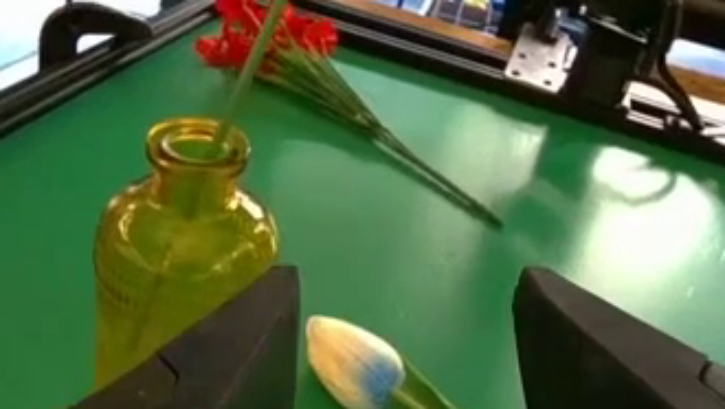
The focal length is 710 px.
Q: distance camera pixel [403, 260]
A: Close to 42 centimetres.
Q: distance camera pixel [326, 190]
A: Close to 46 centimetres.
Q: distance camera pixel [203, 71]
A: Close to 57 centimetres.
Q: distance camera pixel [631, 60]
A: Close to 63 centimetres.
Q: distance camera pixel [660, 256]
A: Close to 48 centimetres.
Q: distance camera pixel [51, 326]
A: Close to 32 centimetres.
